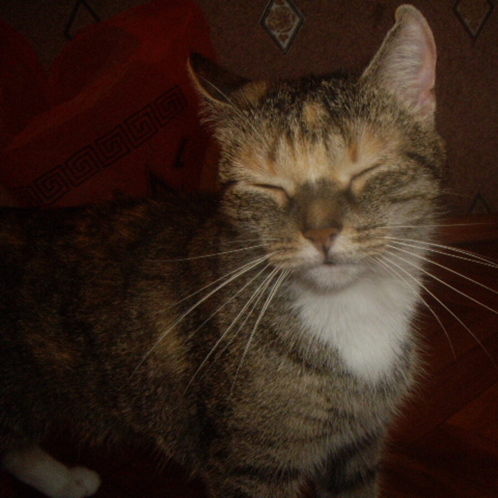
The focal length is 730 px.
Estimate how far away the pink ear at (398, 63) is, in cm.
37.7
